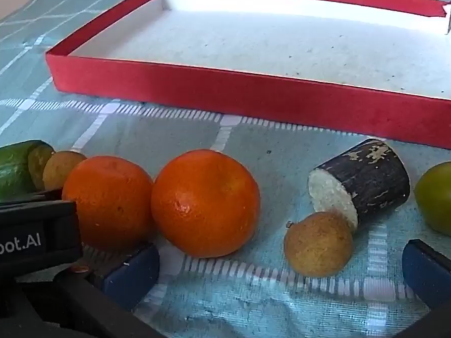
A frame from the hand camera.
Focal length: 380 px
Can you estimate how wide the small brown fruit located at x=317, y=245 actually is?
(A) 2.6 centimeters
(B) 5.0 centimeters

A

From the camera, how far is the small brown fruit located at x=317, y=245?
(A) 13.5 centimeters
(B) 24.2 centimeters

A

